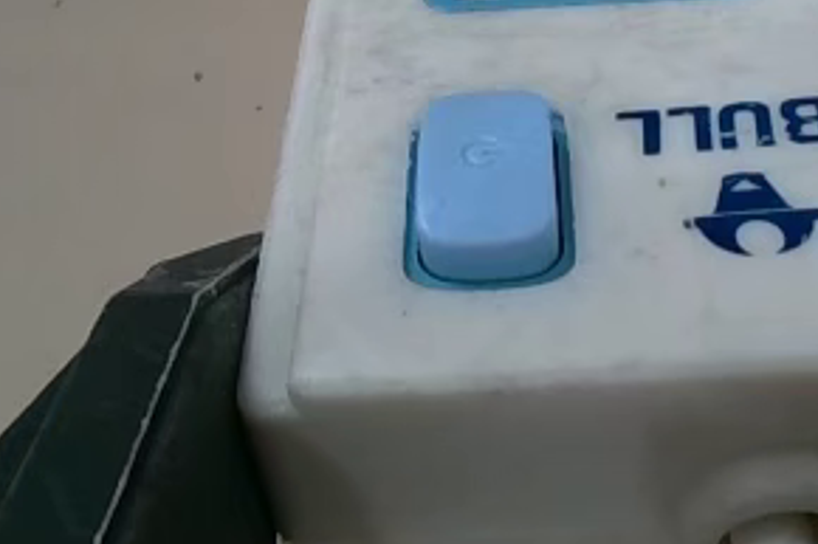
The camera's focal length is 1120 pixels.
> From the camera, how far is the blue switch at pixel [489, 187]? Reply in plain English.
The estimated depth of the blue switch at pixel [489, 187] from the camera is 8.3 centimetres.
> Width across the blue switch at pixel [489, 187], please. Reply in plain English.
In reality, the blue switch at pixel [489, 187] is 1.2 centimetres wide.
